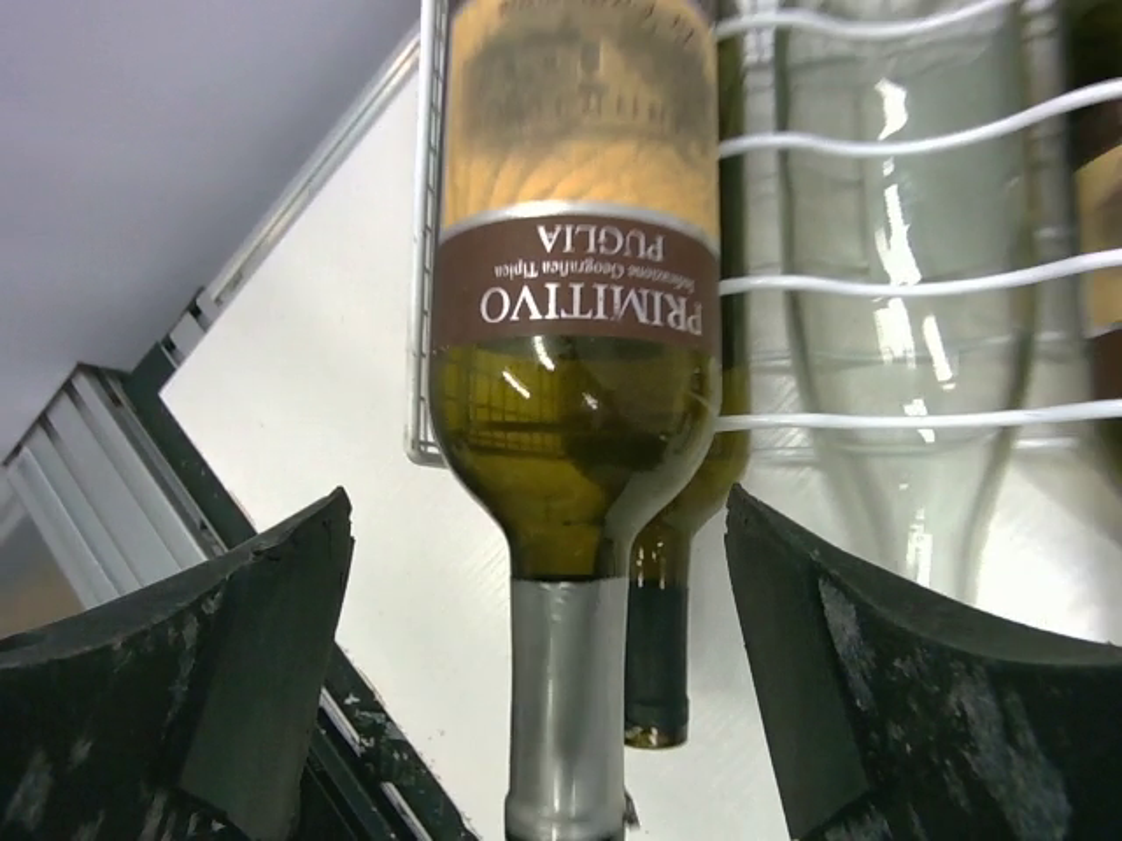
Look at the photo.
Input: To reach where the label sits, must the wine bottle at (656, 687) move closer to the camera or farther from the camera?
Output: closer
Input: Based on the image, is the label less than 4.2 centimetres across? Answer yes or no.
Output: yes
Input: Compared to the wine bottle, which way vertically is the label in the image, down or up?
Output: up
